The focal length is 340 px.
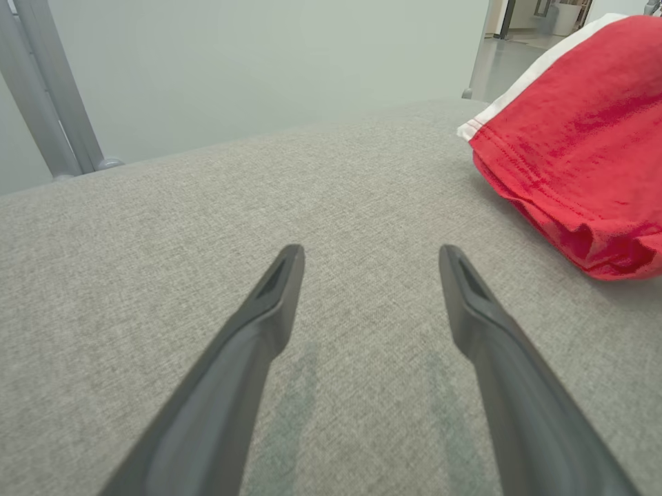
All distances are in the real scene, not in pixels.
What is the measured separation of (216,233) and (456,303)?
0.142m

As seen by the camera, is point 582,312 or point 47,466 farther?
point 582,312

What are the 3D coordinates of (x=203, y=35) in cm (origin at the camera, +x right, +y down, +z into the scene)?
(-19.8, -33.3, 52.6)

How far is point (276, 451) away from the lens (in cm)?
10.6

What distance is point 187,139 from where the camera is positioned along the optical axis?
597 millimetres

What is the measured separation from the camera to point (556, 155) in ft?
0.643

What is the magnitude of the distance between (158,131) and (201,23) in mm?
182

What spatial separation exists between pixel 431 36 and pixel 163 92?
0.648 m

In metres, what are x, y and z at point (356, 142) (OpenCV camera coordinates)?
(0.024, -0.097, 0.304)

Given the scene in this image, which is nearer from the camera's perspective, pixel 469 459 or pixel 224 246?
pixel 469 459

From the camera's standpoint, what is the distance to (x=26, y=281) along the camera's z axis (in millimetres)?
161

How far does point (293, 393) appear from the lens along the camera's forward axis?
120 millimetres

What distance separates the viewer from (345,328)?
14.1cm

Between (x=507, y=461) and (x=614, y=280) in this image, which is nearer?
(x=507, y=461)

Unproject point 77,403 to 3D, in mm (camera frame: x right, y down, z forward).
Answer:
(-83, 51, 117)

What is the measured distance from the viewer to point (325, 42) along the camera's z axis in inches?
25.55

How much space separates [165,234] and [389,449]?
0.152 m

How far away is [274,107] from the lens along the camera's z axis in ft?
2.152

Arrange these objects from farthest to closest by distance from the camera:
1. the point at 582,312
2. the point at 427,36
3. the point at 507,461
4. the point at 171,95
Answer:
the point at 427,36 > the point at 171,95 > the point at 582,312 > the point at 507,461

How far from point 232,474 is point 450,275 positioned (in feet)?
0.221

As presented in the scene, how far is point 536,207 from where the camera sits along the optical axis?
189 millimetres

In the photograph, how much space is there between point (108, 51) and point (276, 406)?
56.2cm

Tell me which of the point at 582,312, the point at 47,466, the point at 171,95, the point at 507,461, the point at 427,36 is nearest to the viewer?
the point at 507,461
